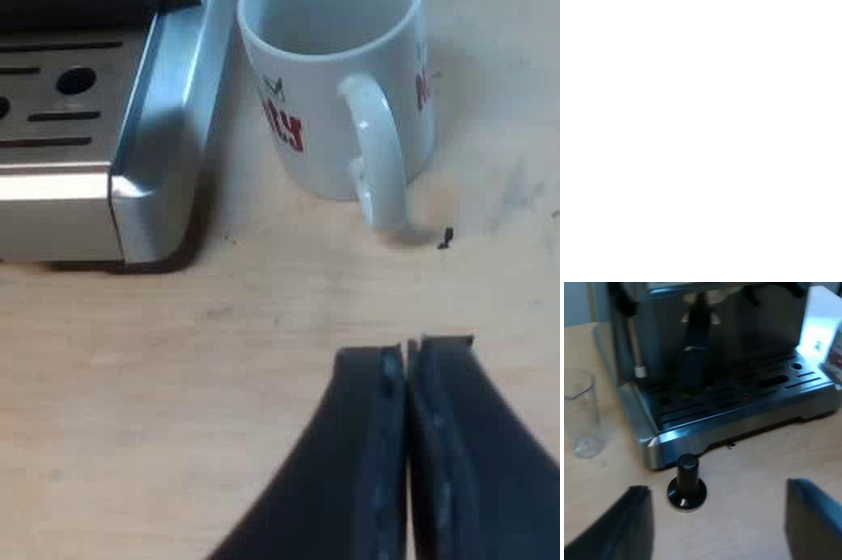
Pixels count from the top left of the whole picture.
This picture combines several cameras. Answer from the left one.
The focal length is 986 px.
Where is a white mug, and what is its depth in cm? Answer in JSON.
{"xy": [332, 67], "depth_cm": 41.1}
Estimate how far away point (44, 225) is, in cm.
44.1
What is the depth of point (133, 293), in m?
0.458
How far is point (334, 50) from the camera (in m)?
0.497
